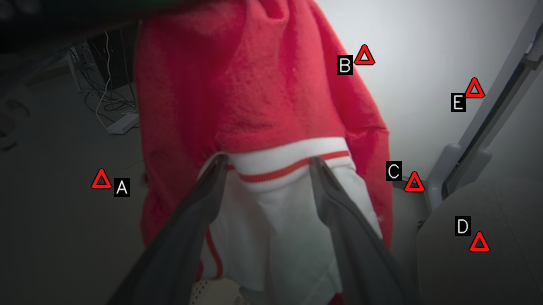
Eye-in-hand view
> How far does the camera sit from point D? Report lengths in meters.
0.291 metres
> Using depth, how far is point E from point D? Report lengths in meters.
0.412 metres
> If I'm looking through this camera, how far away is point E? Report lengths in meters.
0.494 metres
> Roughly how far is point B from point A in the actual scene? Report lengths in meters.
1.065 metres
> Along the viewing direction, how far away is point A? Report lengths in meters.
0.834 metres
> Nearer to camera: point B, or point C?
point B
